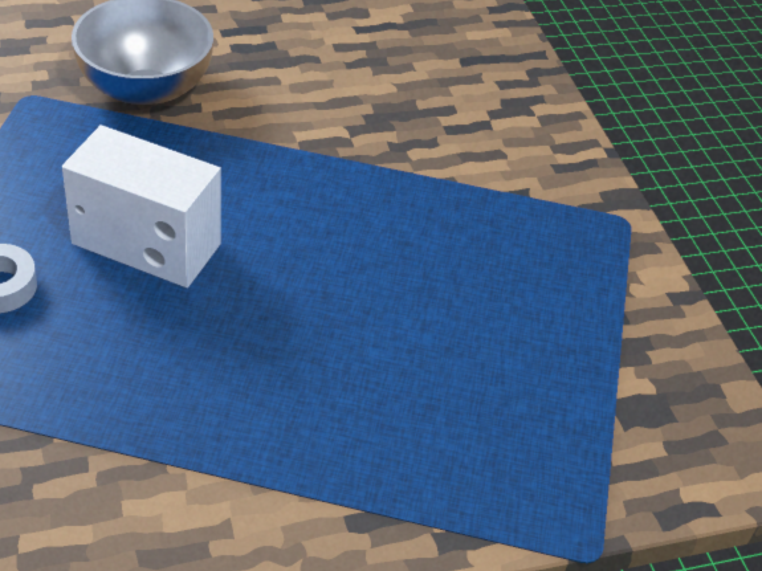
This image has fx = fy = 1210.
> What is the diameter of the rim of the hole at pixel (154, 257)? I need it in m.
0.020
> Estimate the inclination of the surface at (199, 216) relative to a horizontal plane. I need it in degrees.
90
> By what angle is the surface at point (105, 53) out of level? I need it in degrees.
46
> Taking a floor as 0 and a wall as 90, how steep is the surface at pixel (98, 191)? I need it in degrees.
90
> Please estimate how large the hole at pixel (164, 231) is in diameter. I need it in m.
0.020
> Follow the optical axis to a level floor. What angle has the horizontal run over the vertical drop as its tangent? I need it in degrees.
44
